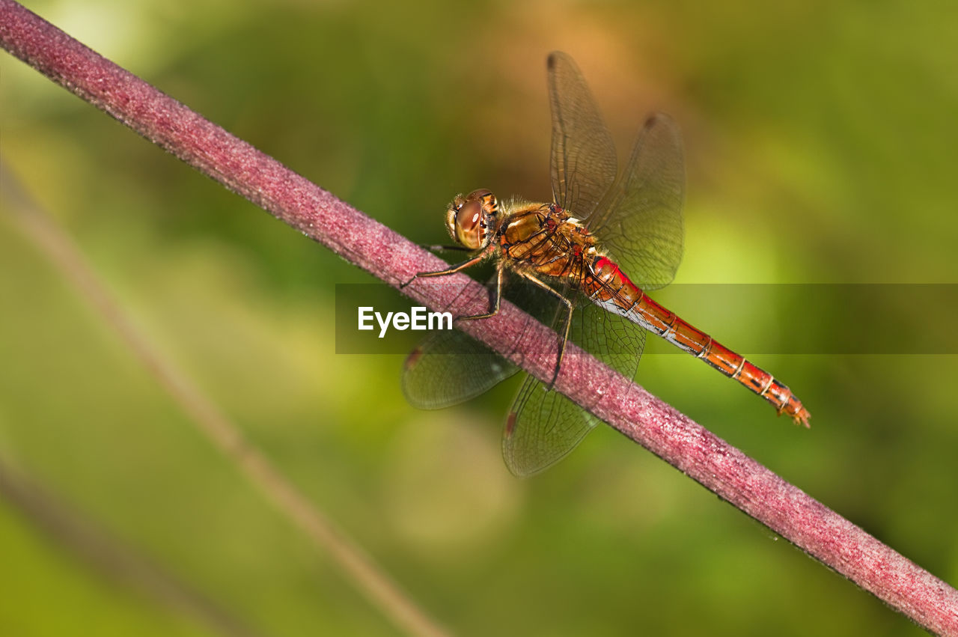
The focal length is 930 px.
| the dragonfly seen at <578, 276> camera range | 9 cm |
| pixel <839, 225> camera range | 10 cm |
| pixel <873, 509> camera range | 9 cm |
| pixel <349, 300> camera range | 10 cm |
| pixel <517, 531> camera range | 9 cm |
| point-to-point distance pixel <873, 509>–the dragonfly seen at <578, 276> | 4 cm |
